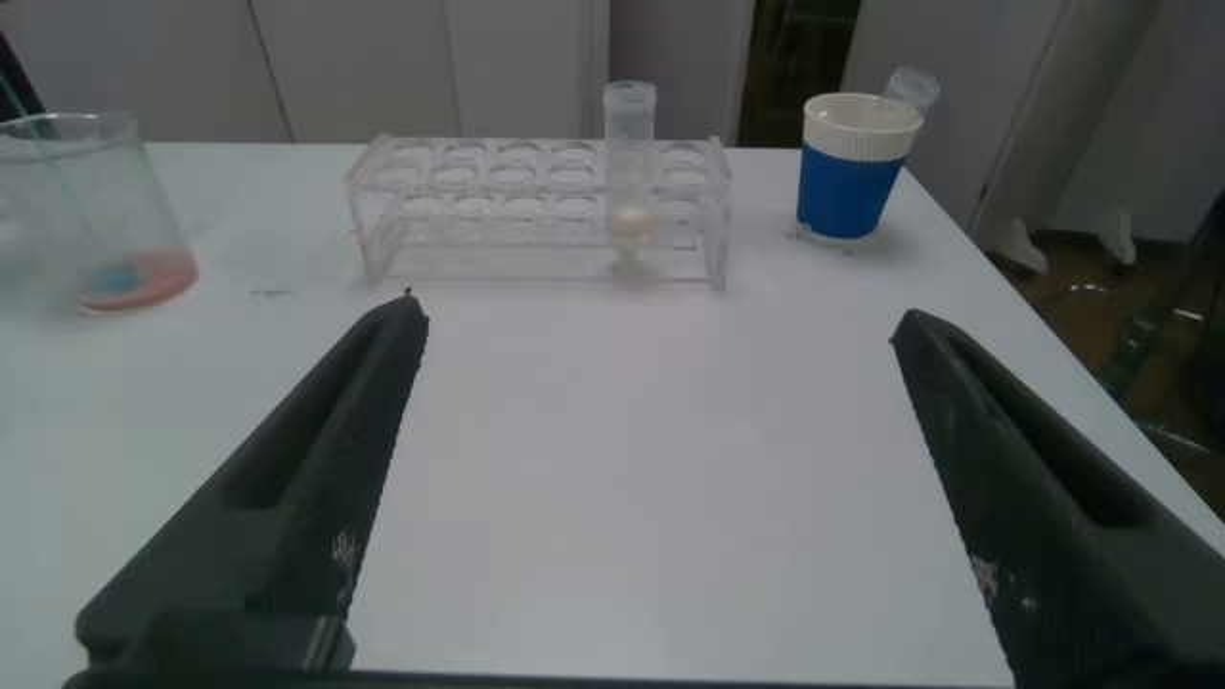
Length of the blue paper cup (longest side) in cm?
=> 10.4
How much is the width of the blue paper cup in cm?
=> 6.1
